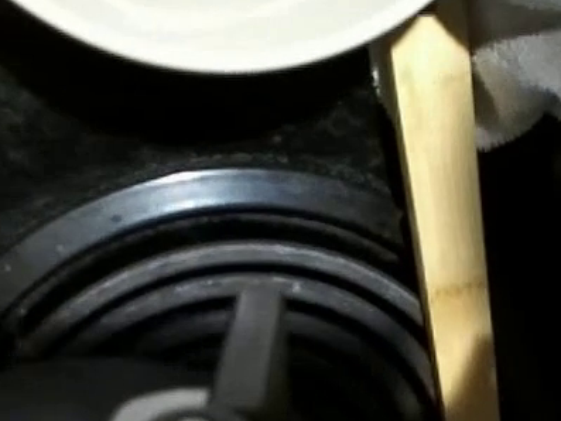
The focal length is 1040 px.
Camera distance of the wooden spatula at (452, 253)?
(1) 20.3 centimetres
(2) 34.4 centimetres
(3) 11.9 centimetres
2
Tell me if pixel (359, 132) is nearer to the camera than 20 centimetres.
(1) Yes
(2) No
2
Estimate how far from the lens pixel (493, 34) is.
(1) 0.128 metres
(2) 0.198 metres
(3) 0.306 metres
3
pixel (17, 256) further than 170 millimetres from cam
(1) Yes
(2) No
1
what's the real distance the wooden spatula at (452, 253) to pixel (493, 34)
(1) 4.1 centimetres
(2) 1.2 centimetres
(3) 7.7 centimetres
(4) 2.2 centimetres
3
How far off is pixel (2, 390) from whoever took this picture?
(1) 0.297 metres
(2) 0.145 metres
1
